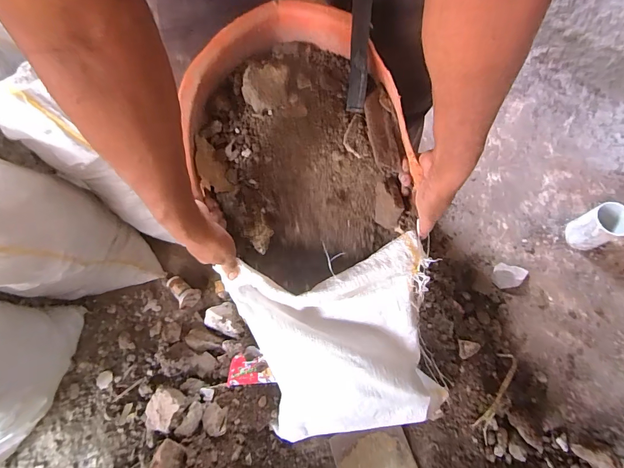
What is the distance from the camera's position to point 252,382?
0.82 metres

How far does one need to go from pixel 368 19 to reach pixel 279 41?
141 millimetres

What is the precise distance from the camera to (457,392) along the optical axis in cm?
83.5

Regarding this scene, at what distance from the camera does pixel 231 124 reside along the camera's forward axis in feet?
1.73

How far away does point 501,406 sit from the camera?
796 millimetres

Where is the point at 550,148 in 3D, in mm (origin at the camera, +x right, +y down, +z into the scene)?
(726, -259, 1089)

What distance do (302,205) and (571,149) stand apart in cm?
97.5

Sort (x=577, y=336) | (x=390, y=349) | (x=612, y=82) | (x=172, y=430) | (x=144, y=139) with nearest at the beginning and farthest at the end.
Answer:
(x=144, y=139), (x=390, y=349), (x=172, y=430), (x=577, y=336), (x=612, y=82)

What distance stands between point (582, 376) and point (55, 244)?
1205 mm

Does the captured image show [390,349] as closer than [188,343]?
Yes

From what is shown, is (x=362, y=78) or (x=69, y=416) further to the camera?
(x=69, y=416)

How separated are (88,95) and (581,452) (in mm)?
1027

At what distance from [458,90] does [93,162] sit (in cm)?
69.4

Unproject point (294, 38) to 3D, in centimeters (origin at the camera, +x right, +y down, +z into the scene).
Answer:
(-2.6, -29.2, 53.3)

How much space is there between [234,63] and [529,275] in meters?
0.90

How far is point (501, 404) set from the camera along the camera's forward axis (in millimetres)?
786

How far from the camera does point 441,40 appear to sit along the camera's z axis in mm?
310

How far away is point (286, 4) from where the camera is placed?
1.588 feet

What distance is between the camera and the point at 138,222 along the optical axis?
0.93 metres

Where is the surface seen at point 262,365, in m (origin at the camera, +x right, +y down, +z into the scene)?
(-0.115, 0.308, 0.837)

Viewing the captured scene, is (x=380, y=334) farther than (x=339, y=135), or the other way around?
(x=380, y=334)

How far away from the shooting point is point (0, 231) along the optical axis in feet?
1.98

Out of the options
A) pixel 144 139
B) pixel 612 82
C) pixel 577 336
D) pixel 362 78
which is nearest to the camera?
pixel 144 139
